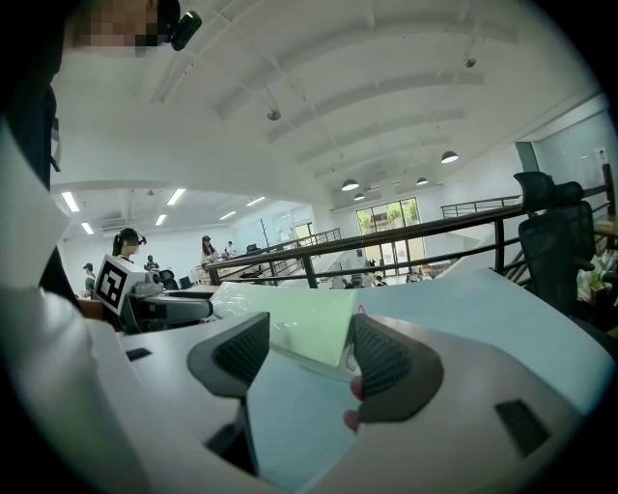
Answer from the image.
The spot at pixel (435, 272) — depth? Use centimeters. It's 603.3 cm away.
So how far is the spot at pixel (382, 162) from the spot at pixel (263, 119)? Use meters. ~5.139 m
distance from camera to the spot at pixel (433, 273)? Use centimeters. The spot at pixel (433, 273) sits about 604.3 cm away.
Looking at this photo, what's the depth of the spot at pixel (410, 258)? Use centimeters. The depth is 735.8 cm.
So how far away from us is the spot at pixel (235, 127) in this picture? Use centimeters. 235.9 cm from the camera.
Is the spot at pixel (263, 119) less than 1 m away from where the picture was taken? No.
